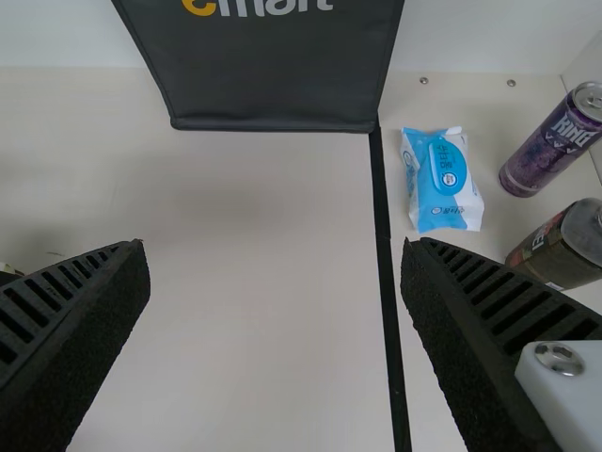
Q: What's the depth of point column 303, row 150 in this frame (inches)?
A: roughly 20.8 inches
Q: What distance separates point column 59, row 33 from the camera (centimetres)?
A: roughly 53.6 centimetres
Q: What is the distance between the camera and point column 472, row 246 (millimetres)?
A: roughly 470 millimetres
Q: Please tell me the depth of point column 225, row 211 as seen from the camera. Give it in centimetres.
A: roughly 48.6 centimetres
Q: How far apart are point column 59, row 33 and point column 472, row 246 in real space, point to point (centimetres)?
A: roughly 65.4 centimetres
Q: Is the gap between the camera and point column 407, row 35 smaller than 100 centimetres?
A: yep
